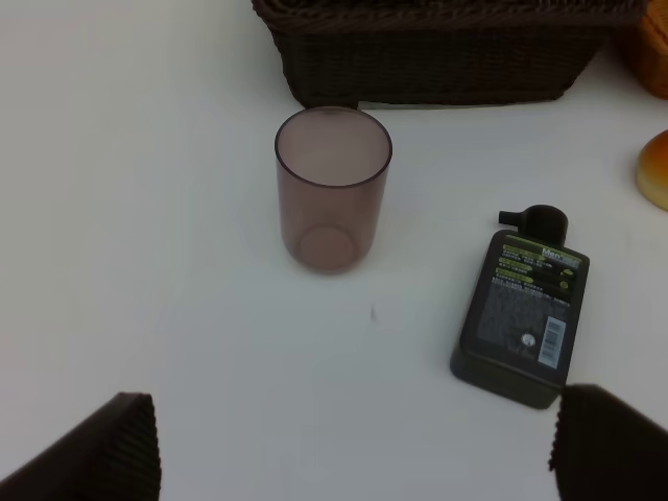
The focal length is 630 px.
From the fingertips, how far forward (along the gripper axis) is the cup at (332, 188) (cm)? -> 23.8 centimetres
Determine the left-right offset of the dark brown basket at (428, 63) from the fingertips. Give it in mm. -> 67 millimetres right
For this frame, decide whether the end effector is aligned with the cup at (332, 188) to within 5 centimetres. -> yes
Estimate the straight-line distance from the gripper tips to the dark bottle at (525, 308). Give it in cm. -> 28.7 centimetres
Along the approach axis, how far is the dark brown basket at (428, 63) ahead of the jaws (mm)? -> 402 millimetres
